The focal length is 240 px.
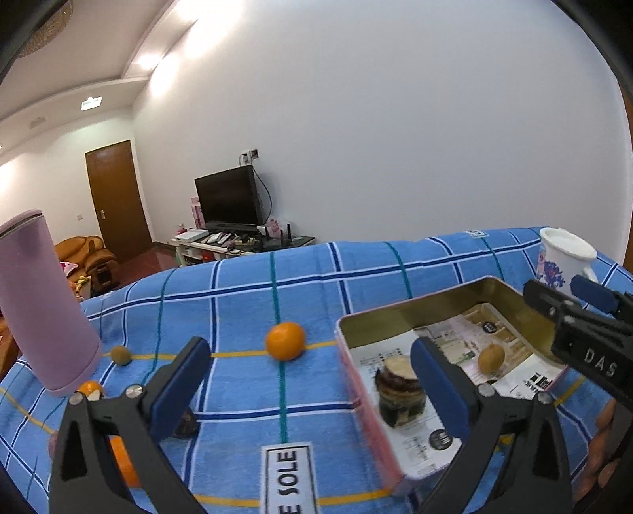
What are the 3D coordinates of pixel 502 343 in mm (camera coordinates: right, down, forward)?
(201, 77, 185)

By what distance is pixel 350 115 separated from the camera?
111.3 cm

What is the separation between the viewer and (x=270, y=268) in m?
0.296

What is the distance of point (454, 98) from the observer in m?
0.762

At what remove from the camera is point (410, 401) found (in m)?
0.141

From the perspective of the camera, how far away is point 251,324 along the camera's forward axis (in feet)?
0.864

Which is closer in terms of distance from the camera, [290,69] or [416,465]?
[416,465]

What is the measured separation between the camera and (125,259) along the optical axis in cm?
330.2

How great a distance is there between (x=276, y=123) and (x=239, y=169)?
1.369 ft

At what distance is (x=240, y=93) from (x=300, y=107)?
0.618 m

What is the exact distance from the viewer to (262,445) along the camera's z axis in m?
0.143

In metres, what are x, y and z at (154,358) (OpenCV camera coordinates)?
(-0.185, 0.105, 0.232)

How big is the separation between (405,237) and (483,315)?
1.092 m

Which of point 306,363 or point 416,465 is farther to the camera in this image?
point 306,363

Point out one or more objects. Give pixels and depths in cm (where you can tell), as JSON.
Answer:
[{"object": "shallow metal tin", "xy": [447, 303], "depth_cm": 22.6}, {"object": "dark half fruit", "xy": [400, 392], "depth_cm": 14.3}, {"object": "cloth", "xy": [245, 293], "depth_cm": 28.0}, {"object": "tall pink tumbler", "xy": [42, 305]}, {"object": "white lidded mug", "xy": [562, 257]}, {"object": "small brown fruit", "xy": [121, 355], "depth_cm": 22.1}]

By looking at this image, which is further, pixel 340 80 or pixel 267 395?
pixel 340 80

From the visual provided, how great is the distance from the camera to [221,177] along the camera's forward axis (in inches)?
67.09

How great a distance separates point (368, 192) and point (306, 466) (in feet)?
4.308
